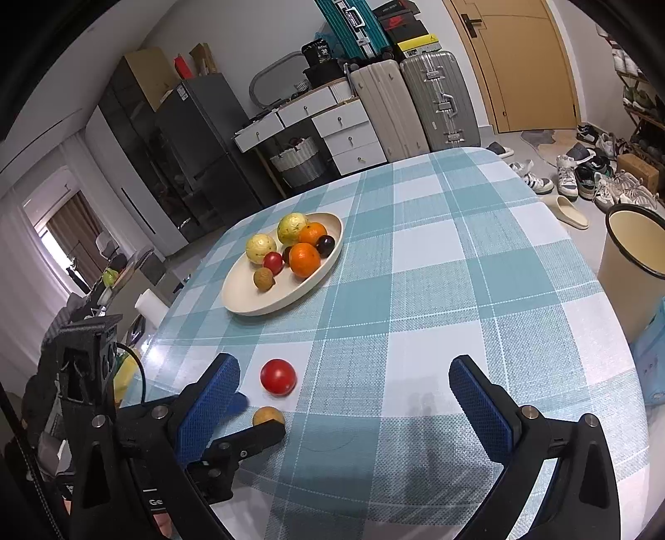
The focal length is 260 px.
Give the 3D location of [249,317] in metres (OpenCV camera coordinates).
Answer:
(-0.124, 0.039, 0.315)

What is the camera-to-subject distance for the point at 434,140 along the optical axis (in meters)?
1.353

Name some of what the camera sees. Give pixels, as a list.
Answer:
- door (523, 62)
- bin (632, 257)

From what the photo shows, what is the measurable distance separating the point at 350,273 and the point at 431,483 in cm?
22.5

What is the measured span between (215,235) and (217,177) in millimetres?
818

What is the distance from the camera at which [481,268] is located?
21.3cm

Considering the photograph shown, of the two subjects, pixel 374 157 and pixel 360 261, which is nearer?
pixel 360 261

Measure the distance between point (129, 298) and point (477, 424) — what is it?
4.688ft

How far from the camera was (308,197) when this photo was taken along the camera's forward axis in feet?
1.789

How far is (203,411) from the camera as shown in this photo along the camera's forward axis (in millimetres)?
73

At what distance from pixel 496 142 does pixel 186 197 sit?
2829 mm

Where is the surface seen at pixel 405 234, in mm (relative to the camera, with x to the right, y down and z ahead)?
(73, -65, 299)

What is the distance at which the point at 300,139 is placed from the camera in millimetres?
1679

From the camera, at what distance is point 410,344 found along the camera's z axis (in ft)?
0.637

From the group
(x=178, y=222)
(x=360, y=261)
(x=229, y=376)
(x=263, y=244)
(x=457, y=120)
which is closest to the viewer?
(x=229, y=376)

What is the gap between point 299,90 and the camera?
4.795 feet

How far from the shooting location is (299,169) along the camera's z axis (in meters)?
1.710

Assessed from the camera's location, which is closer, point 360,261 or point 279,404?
point 279,404
